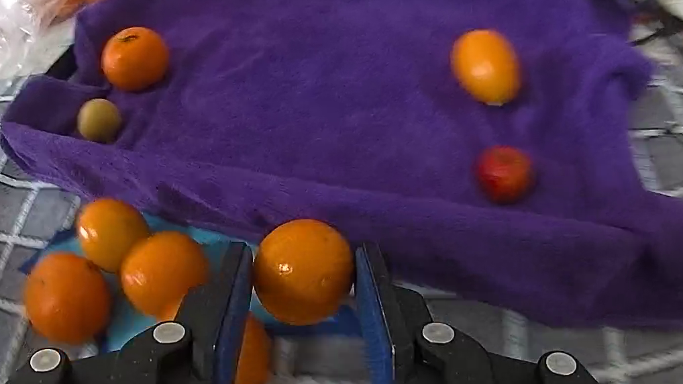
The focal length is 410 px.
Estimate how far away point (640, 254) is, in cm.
10.3
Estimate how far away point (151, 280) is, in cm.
14.0
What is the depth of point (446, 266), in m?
0.135
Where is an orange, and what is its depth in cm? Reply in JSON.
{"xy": [304, 270], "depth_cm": 10.3}
